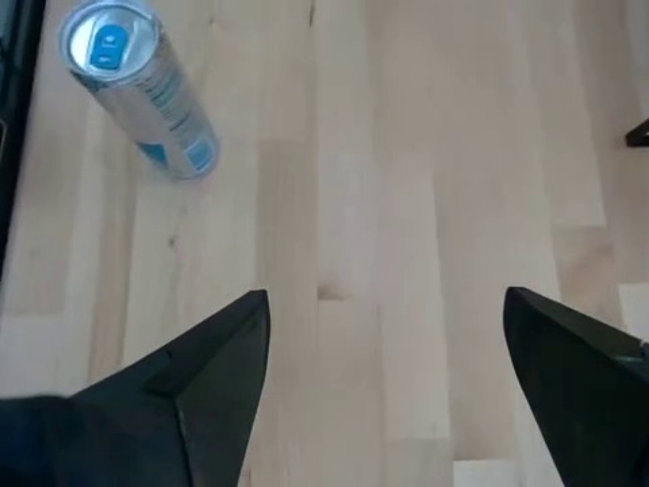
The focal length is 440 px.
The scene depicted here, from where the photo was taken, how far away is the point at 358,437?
309 millimetres

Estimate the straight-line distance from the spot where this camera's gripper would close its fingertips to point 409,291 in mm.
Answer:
230

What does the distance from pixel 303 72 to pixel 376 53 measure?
2.60 inches

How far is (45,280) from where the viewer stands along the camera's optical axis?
1.103ft

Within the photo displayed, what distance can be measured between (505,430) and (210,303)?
0.766 ft

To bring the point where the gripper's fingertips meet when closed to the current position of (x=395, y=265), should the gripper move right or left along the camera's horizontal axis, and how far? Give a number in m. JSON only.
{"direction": "right", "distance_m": 0.039}

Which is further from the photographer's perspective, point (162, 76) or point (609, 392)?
point (162, 76)

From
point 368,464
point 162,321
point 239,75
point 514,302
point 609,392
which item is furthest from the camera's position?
point 239,75

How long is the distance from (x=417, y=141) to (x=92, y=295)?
0.279m

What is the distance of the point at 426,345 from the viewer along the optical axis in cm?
32.3

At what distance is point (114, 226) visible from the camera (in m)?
0.345

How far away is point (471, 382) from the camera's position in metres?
0.317

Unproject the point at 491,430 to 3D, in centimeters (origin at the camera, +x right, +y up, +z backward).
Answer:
(12.0, -13.4, -30.9)

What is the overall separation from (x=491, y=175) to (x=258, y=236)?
19.4cm

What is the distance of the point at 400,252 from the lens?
0.339 metres

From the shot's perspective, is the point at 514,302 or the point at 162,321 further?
the point at 162,321

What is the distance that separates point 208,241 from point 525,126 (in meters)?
0.277

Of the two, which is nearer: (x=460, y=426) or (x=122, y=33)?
(x=122, y=33)

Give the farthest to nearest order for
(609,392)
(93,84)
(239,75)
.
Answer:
(239,75), (93,84), (609,392)

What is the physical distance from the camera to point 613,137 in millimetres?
362

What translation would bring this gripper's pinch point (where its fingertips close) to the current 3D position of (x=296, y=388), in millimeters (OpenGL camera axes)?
(-35, -86, -208)

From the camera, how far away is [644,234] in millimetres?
342

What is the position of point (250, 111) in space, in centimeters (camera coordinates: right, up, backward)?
(-6.1, 10.9, -36.7)

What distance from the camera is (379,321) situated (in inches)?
12.88

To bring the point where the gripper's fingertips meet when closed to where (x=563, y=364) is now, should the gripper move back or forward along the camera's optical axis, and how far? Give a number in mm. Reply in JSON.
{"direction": "back", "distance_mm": 29}

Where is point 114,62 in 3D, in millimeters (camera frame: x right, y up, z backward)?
(-107, 92, -228)

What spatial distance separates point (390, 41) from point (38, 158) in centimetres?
30.7
